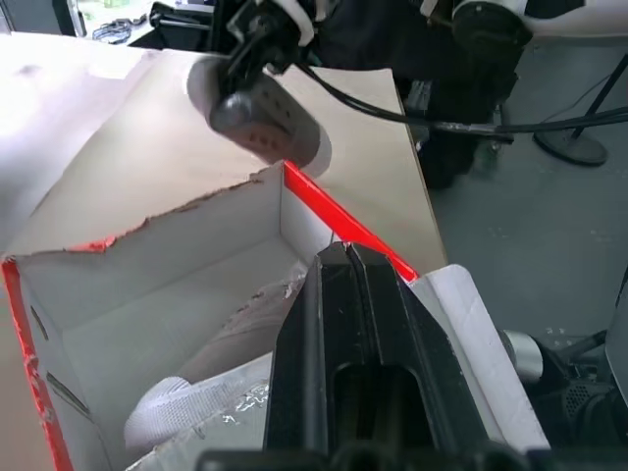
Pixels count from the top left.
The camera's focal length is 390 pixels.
- Work out how far pixel x=344, y=179 is from the camera's viewpoint.
a. 0.120 m b. 0.221 m c. 0.407 m d. 0.748 m
- c
- depth from camera for pixel x=127, y=59
a. 0.548 m b. 0.869 m
- a
- How far does the camera sit from pixel x=238, y=57?
a. 0.409 m b. 0.598 m c. 0.280 m
- c
- Check the photo: how much farther is pixel x=96, y=113 than pixel x=66, y=260?
a. 0.221 m b. 0.322 m
- a
- How far into the scene is pixel x=319, y=274, counting from the camera?
a. 0.075 m b. 0.158 m
- a
- how far away is pixel x=47, y=233 from the camera in this shot
a. 0.153 m b. 0.455 m c. 0.220 m d. 0.317 m
- d
- Give the 3D distance separating pixel x=66, y=260 and pixel x=47, y=233.
a. 0.121 m b. 1.094 m c. 0.252 m d. 0.525 m
- a
